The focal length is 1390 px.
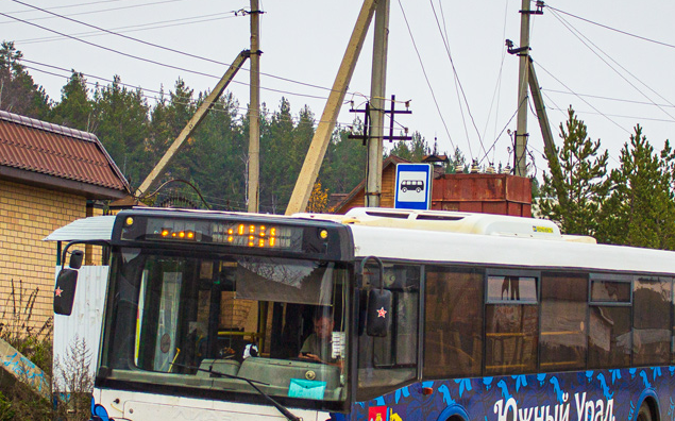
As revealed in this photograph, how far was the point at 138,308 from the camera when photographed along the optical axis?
482 inches

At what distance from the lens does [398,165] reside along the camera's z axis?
71.1ft

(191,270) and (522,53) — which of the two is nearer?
(191,270)

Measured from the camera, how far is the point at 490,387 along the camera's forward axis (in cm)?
1397

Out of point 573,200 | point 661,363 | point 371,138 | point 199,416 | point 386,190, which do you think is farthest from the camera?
point 386,190

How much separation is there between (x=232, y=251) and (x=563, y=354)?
4918 mm

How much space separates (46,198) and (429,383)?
9018 millimetres

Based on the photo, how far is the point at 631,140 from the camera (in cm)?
3726

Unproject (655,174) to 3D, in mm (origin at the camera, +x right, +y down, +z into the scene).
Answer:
(8424, -944, 36806)

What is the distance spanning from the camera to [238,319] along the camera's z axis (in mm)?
12019

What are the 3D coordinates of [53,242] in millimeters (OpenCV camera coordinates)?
(-4047, 458, 19983)

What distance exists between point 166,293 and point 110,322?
23.6 inches

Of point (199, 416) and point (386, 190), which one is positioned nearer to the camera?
point (199, 416)

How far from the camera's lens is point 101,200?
2190 cm

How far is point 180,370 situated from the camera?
1201 cm

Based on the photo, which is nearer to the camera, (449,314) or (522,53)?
(449,314)

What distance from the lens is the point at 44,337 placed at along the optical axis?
18955 millimetres

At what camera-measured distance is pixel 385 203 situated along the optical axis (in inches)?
1692

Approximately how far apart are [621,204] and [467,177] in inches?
196

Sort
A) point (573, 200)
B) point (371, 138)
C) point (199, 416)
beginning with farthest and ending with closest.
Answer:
point (573, 200) → point (371, 138) → point (199, 416)

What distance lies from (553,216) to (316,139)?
1313 centimetres

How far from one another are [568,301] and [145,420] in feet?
17.9

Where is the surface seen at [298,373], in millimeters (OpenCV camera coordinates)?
(-327, 1362, 11754)
